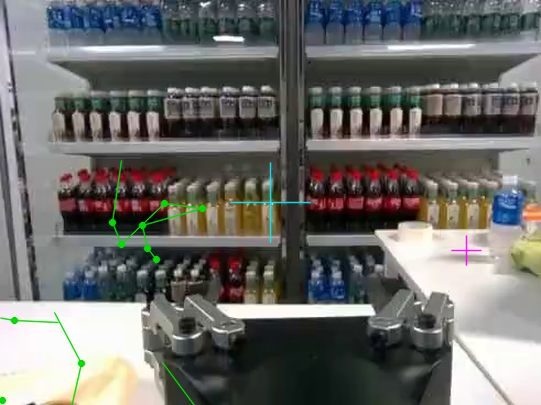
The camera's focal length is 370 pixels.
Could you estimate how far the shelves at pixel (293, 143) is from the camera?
Approx. 1.2 m.

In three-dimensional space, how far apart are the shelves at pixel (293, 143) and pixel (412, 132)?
Approx. 0.5 m.

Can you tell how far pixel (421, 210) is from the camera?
Approx. 1.4 m.

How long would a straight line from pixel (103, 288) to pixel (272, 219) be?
Approx. 0.7 m.

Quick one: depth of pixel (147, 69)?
Approx. 1.6 m.

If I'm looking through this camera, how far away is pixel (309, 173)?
Approx. 1.5 m.

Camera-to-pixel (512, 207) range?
Approx. 0.8 m.

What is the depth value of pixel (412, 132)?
Approx. 1.4 m.

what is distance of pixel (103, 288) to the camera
Approx. 1.5 m.

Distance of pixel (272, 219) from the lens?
Approx. 1.4 m.

